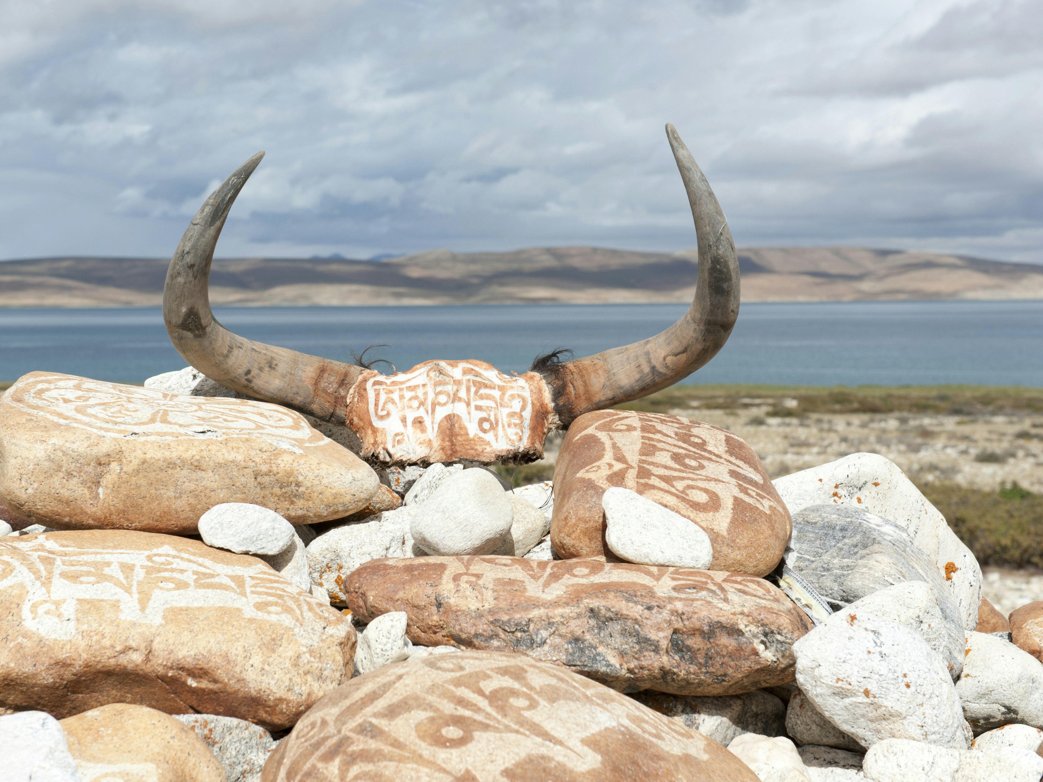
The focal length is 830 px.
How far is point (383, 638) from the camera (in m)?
3.543
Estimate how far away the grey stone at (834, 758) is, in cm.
351.8
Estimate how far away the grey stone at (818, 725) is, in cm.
358.8
